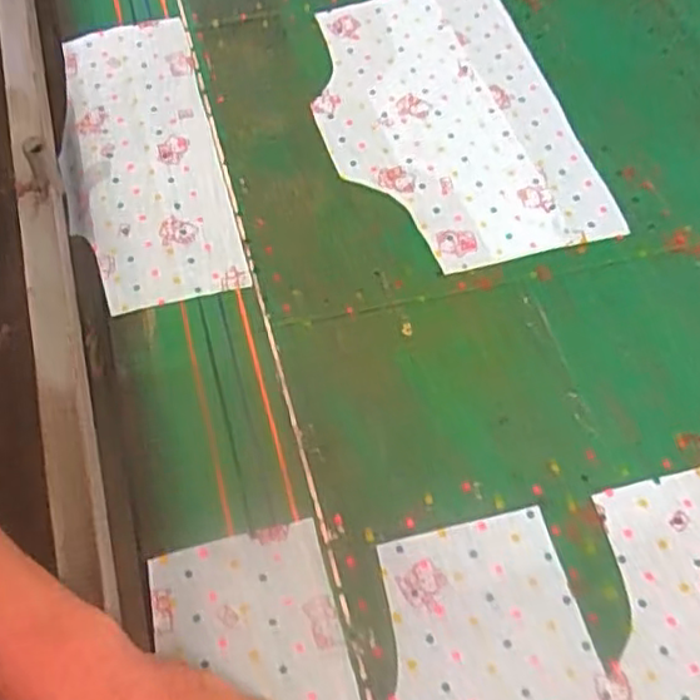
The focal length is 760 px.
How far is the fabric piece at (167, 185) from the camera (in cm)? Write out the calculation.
Opposite edges: (109, 28), (175, 303)
Real span ≈ 25.6 cm
Span in the image = sqrt((175 - 109)^2 + (303 - 28)^2) = 283 px
Distance = focal length * real span / span in the image = 760 * 25.6 / 283 = 68.7 cm
